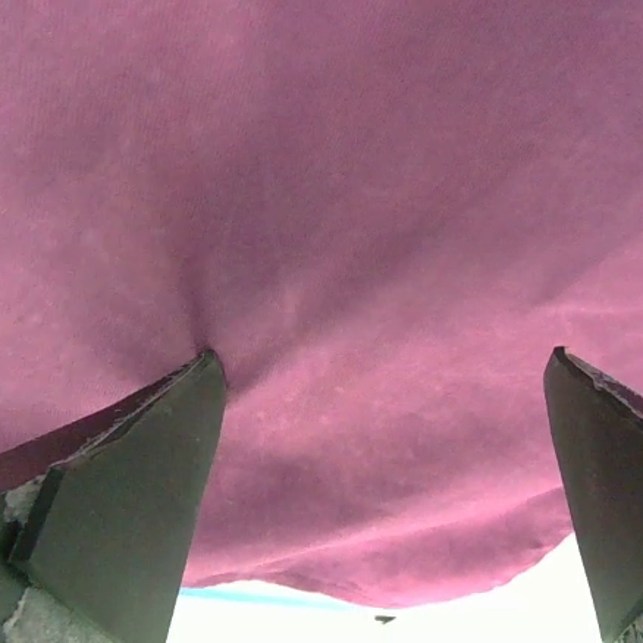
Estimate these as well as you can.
Measure the gap from the fingertips to the purple cloth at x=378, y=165. Round it. Spell it out.
Five centimetres.

